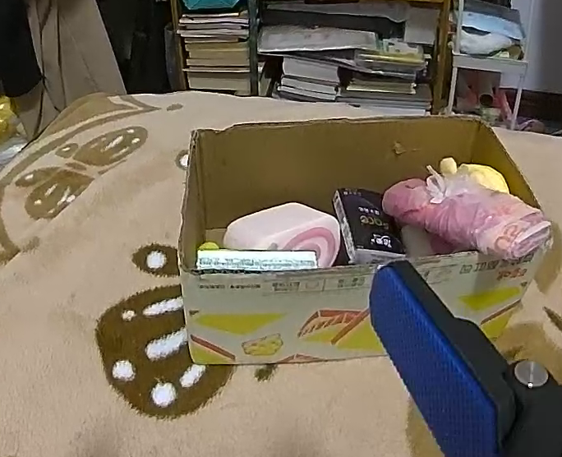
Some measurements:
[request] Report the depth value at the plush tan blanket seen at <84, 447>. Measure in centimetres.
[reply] 29.7cm.
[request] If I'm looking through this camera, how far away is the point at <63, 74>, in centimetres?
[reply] 115.6cm.
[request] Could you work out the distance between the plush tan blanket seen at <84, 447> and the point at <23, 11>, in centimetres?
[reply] 104.7cm.
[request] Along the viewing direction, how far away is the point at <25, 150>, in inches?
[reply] 23.3in.
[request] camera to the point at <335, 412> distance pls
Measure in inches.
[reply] 13.2in.
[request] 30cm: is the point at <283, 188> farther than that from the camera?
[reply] Yes.
